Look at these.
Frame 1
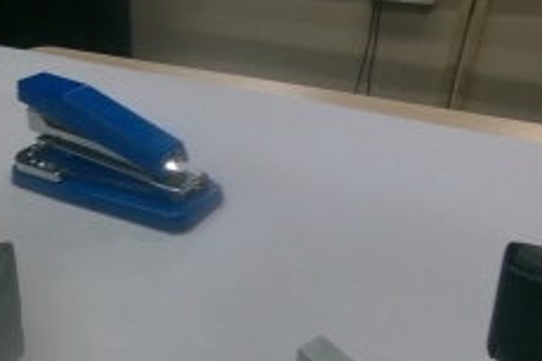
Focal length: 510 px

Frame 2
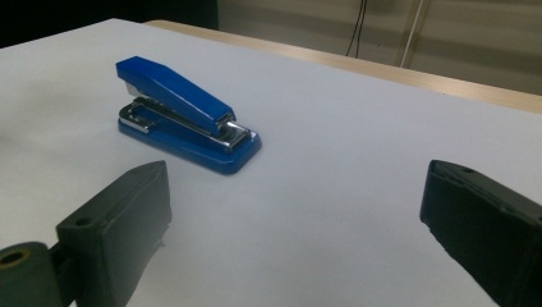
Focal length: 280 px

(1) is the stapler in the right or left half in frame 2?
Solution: left
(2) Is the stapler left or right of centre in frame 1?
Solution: left
